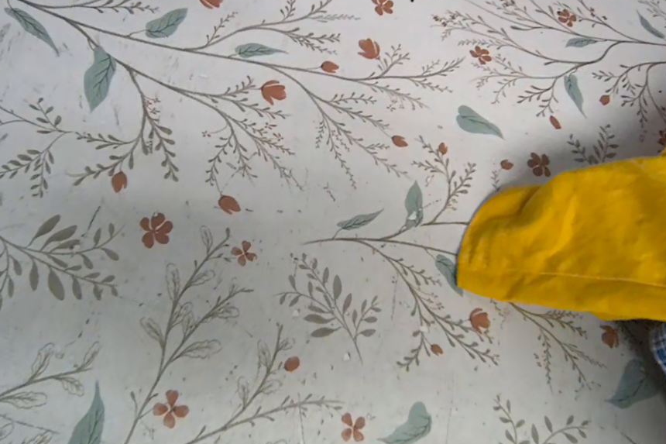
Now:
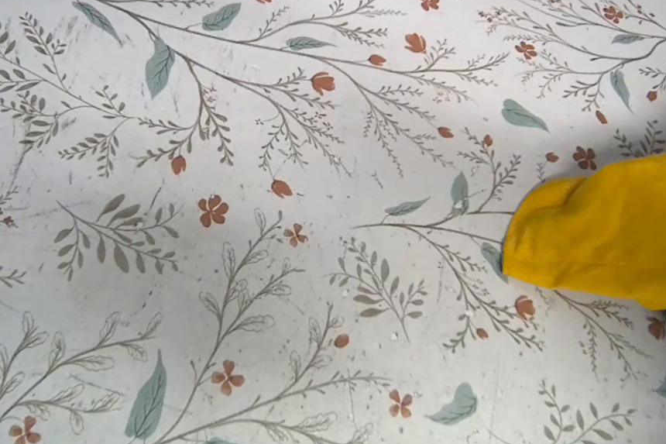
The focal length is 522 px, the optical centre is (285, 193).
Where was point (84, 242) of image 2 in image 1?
[14, 268]
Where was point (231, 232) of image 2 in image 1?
[176, 252]
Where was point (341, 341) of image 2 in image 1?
[292, 364]
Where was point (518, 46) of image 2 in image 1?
[473, 50]
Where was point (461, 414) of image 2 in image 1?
[415, 435]
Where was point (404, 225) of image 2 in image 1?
[357, 239]
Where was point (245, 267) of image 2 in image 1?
[191, 289]
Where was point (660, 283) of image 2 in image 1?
[612, 294]
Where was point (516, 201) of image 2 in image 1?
[470, 210]
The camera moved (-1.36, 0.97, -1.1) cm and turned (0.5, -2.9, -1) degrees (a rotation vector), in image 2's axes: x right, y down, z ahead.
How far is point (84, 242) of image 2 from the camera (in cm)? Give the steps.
In image 1: (14, 268)
Lens distortion: small
Without the rotation = (14, 268) rotated by (-0.5, 2.9, 1) degrees = (45, 266)
Disparity in x = 45 − 84 = -39 px
Pixels from centre = 45 − 285 = -240 px
Depth = (focal length × move right − pixels from centre × move ahead) / disparity = (522 × (-1.36) − (-240) × (-1.1)) / (-39) = (-709.92 − 264) / (-39) = -973.92 / (-39) = 25.0 cm
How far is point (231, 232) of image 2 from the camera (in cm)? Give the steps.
In image 1: (176, 252)
Lens distortion: small
Without the rotation = (176, 252) rotated by (-0.5, 2.9, 1) degrees = (202, 254)
Disparity in x = 202 − 231 = -29 px
Pixels from centre = 202 − 285 = -83 px
Depth = (focal length × move right − pixels from centre × move ahead) / disparity = (522 × (-1.36) − (-83) × (-1.1)) / (-29) = (-709.92 − 91.3) / (-29) = -801.22 / (-29) = 27.6 cm
